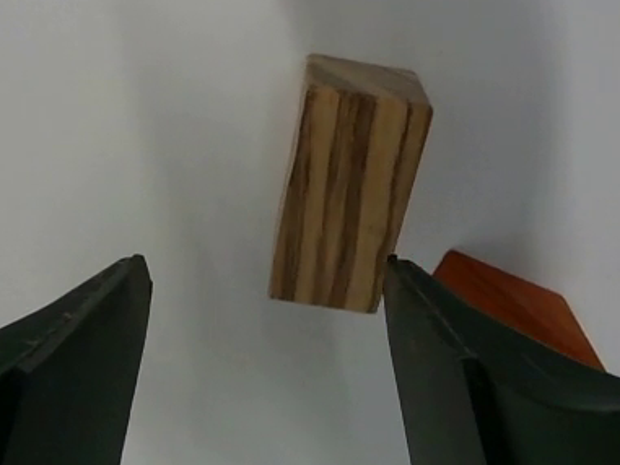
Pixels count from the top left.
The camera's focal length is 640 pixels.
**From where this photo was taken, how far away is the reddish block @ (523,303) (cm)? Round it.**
19 centimetres

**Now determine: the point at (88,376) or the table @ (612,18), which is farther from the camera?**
the table @ (612,18)

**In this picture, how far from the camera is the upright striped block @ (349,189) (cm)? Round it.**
15 centimetres

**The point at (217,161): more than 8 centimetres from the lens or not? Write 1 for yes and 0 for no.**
1

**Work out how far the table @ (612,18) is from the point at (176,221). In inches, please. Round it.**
5 inches

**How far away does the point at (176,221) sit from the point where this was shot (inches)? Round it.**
8 inches

